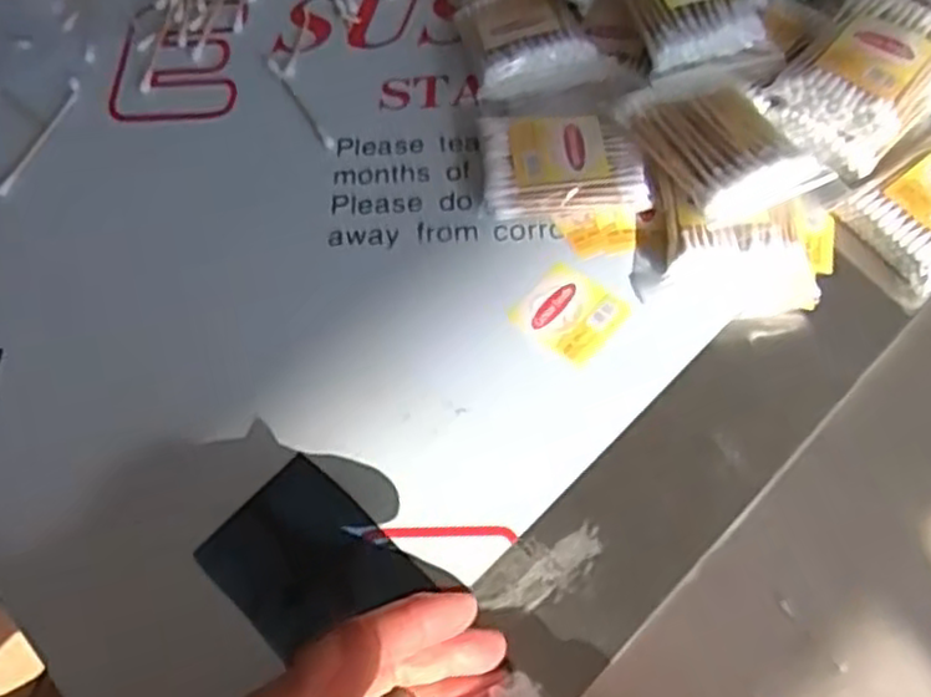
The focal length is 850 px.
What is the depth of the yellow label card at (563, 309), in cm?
38.0
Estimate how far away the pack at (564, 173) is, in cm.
41.0
